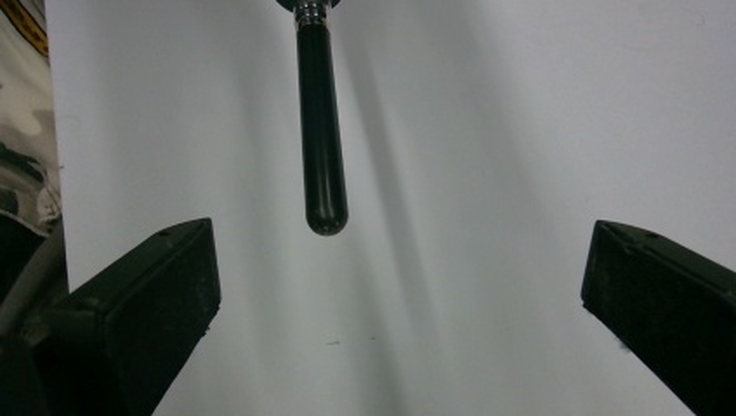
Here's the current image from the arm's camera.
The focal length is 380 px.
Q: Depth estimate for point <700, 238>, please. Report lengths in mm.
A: About 203 mm.
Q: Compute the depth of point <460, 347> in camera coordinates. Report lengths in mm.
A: About 185 mm.
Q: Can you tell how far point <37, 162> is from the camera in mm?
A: About 263 mm.
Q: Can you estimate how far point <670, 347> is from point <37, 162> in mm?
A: About 352 mm.
